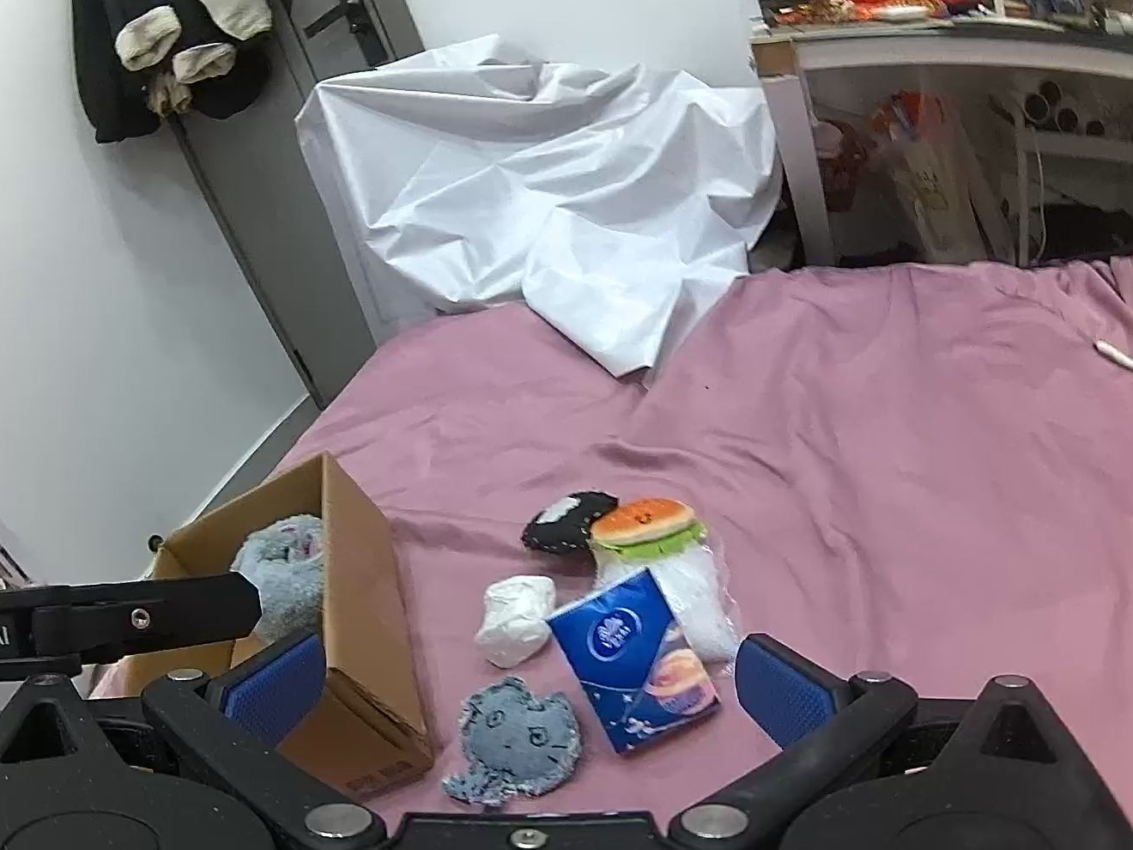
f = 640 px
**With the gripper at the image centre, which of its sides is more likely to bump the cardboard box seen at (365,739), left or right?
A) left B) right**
A)

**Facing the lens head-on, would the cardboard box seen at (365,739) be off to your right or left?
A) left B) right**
B)

